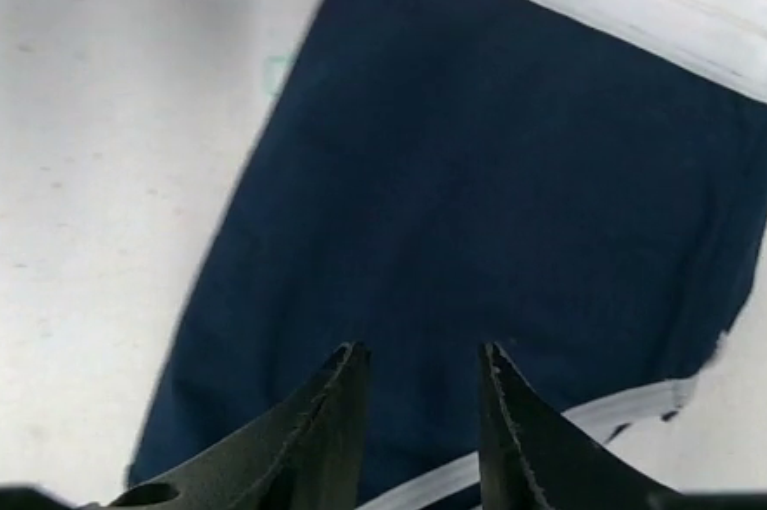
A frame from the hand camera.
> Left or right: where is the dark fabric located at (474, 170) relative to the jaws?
right
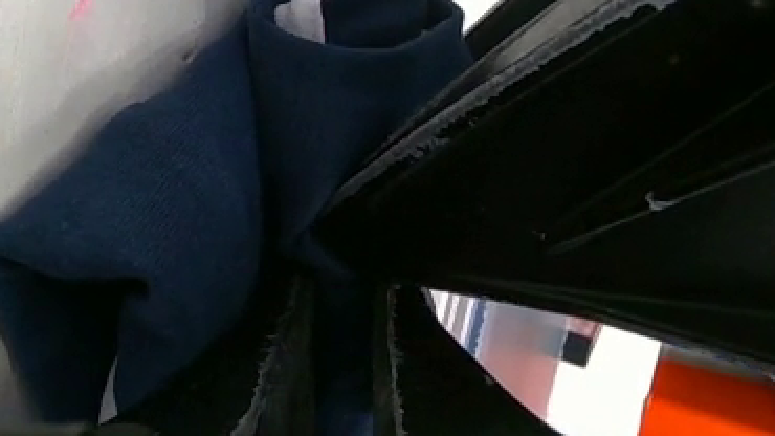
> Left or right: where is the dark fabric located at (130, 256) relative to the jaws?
left
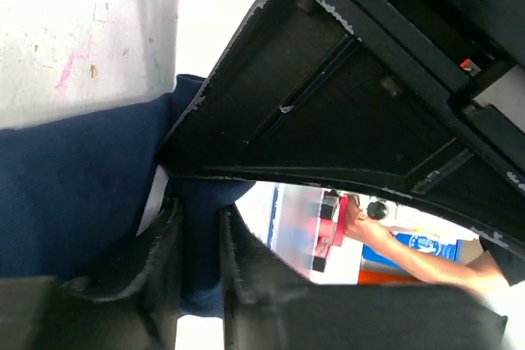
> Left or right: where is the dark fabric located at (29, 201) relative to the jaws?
left
